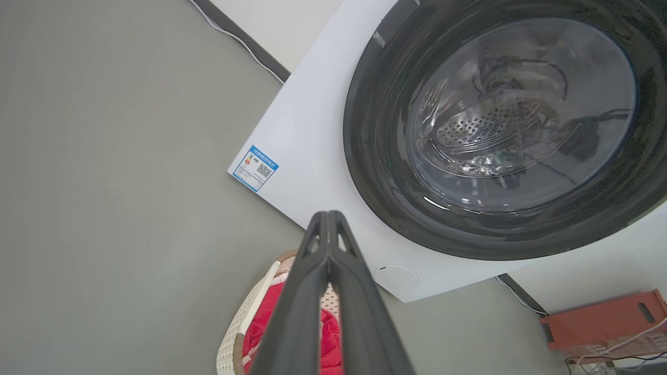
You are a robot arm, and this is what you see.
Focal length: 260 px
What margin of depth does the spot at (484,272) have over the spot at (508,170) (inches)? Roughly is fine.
5 inches
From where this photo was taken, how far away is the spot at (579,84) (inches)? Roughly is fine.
13 inches
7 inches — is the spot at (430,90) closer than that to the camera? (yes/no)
No
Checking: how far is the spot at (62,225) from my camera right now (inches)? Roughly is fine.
14 inches
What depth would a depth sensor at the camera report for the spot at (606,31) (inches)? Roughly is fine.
11 inches
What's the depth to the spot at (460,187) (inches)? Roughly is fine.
19 inches
